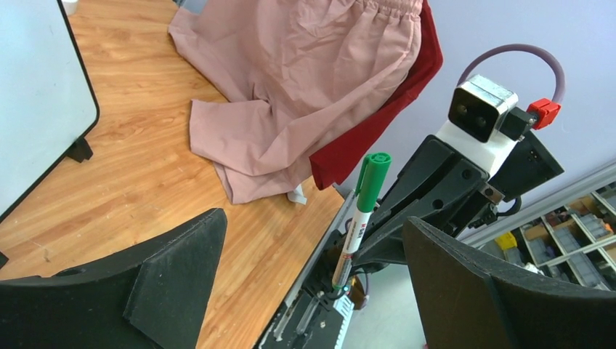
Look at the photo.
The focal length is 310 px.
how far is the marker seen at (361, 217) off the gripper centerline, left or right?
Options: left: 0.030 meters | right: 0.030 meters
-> right: 0.030 meters
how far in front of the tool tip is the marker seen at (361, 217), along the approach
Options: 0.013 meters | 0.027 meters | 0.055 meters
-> 0.027 meters
